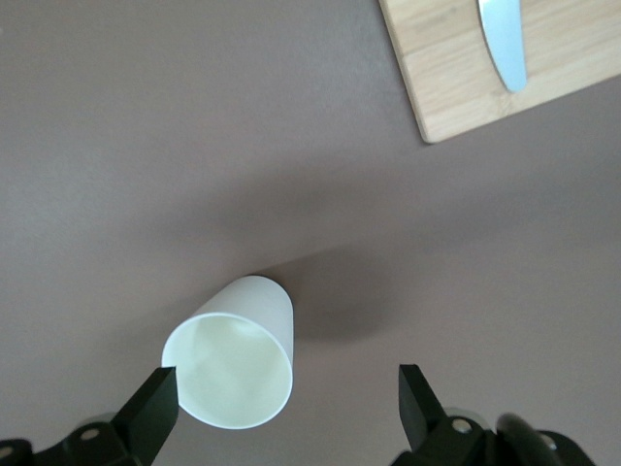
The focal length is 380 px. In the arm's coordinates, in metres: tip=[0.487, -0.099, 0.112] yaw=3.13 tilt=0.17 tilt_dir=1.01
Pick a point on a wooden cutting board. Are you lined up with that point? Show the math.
Wooden cutting board: at (544, 86)
Going straight down, the gripper lands at: (310, 273)
Gap right in the image ≈ 0.142 m
Gap up in the image ≈ 0.127 m
Image right, in the arm's axes = (cos(yaw), sin(yaw)) = (cos(3.13), sin(3.13)) = (-1.000, 0.012)
Image up, in the arm's axes = (-sin(yaw), cos(yaw)) = (-0.012, -1.000)
Move = gap right * image right + gap up * image up = 0.142 * (-1.000, 0.012) + 0.127 * (-0.012, -1.000) = (-0.144, -0.125) m
Goal = tip + move = (0.487, -0.099) + (-0.144, -0.125) = (0.343, -0.224) m
Length of the move = sqrt((-0.144)^2 + (-0.125)^2) = 0.191 m
Lined up (within 0.02 m)? 0.191 >= 0.02, so no
